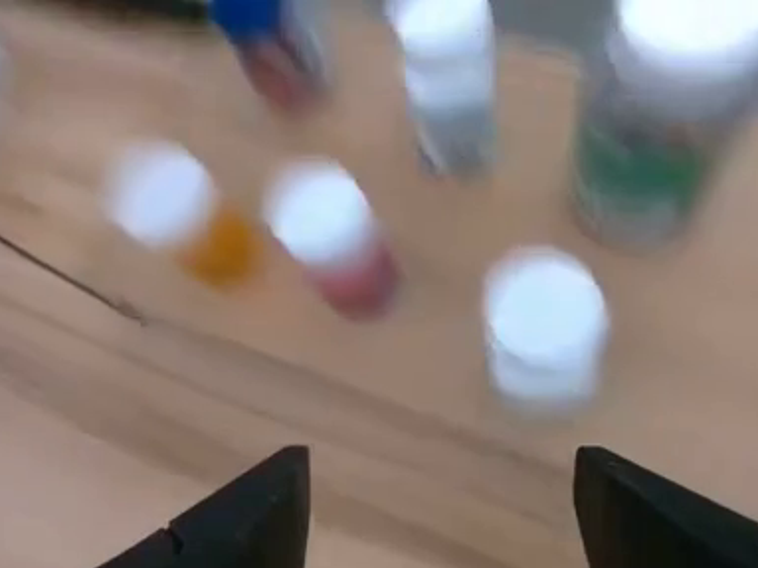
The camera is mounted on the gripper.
**The white cap seen at (163, 194) would linger in the frame longest under a pan in which direction, right or left?
(1) right
(2) left**
2

**If the camera had to face the white cap seen at (163, 194) squarely, which way would it rotate, right or left?
(1) left
(2) right**
1

**With scissors working down from the picture's top, which of the white cap seen at (163, 194) or the white-capped bottle seen at (430, 40) do they reach first?
(1) the white-capped bottle
(2) the white cap**
1

**If the photo is revealed on screen with an upward wipe, which of the pink bottle seen at (317, 210) or the white-capped bottle seen at (430, 40) shows up first?
(1) the pink bottle
(2) the white-capped bottle**
1

